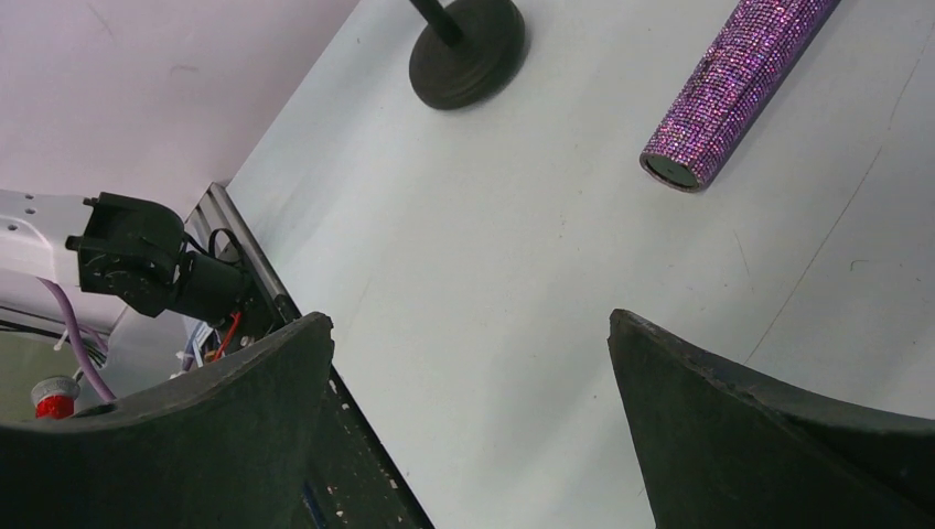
To grasp the purple glitter microphone near <771, 28>, the jaws have to slide right.
The gap between the jaw tips and the black round-base stand near <465, 60> is about 0.311 meters.
Along where the gripper points, the separation between its tips and the purple glitter microphone near <771, 28> is 0.150 meters.
